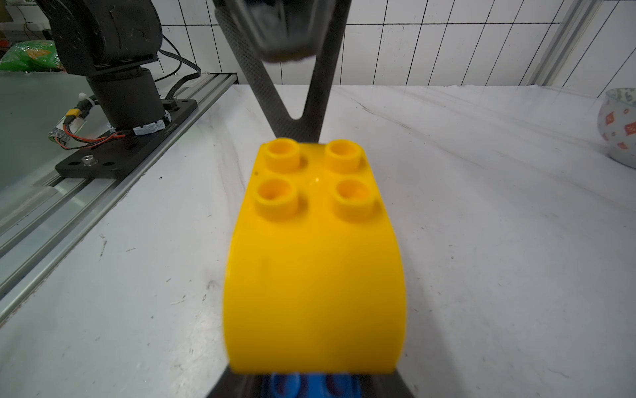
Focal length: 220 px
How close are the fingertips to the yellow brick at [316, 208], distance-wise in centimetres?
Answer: 6.5 cm
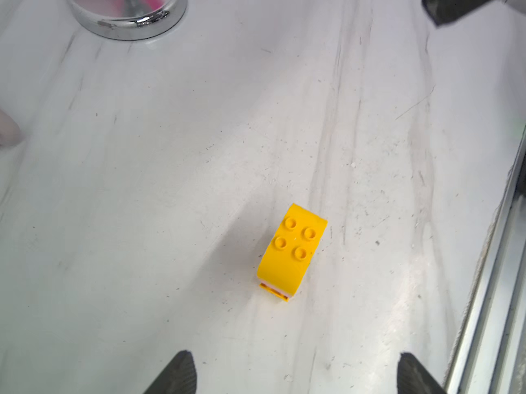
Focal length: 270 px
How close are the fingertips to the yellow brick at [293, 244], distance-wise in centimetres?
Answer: 10.7 cm
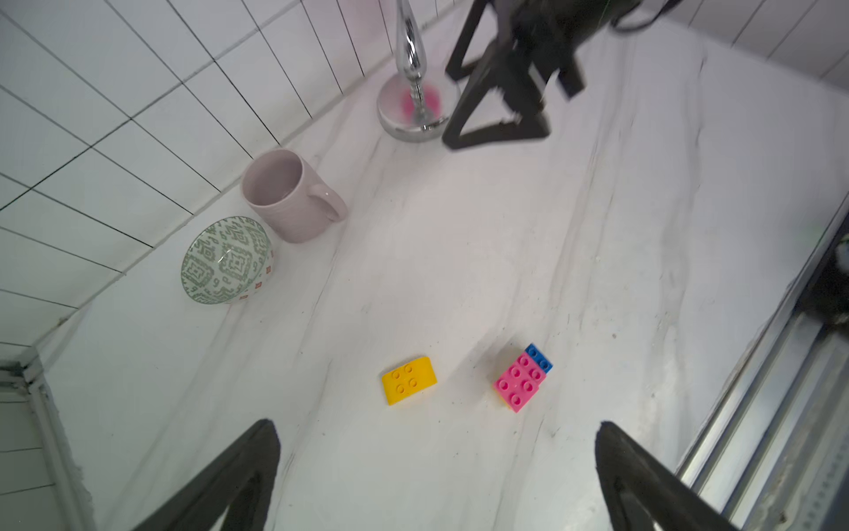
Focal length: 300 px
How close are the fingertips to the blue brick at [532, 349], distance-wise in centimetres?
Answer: 24.9 cm
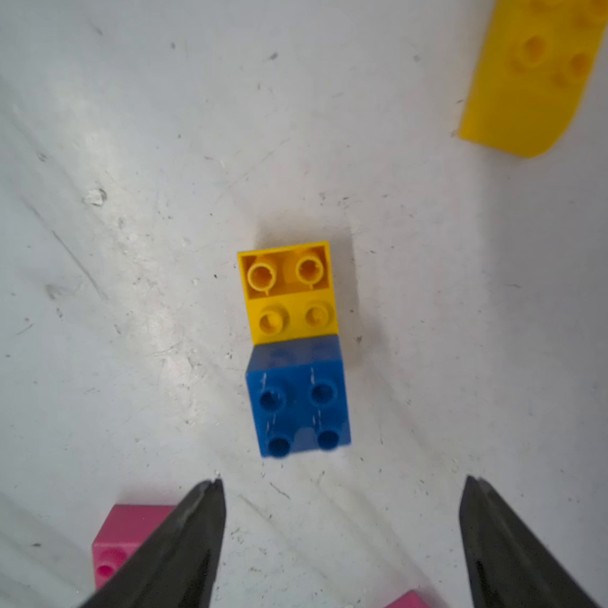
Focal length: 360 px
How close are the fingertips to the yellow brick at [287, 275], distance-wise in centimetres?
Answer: 6.9 cm
